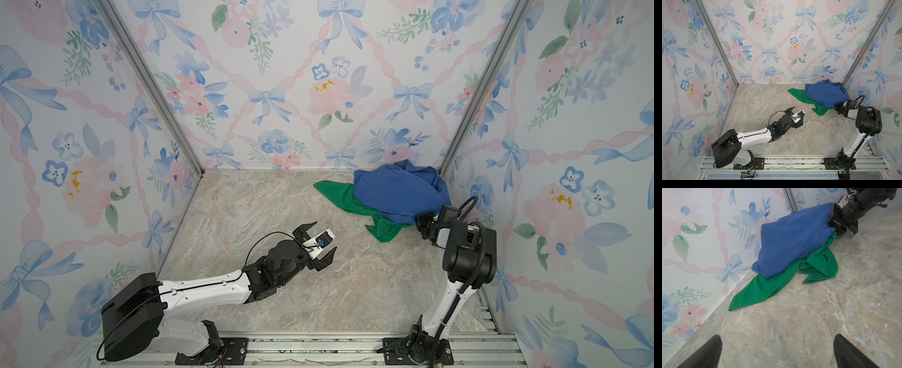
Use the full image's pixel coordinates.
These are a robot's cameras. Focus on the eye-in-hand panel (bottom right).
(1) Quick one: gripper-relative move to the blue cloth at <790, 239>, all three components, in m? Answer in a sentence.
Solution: Seen from the gripper's frame, the fingertips reach the blue cloth at <790, 239> by moving 0.046 meters to the right, 0.008 meters up and 0.334 meters forward.
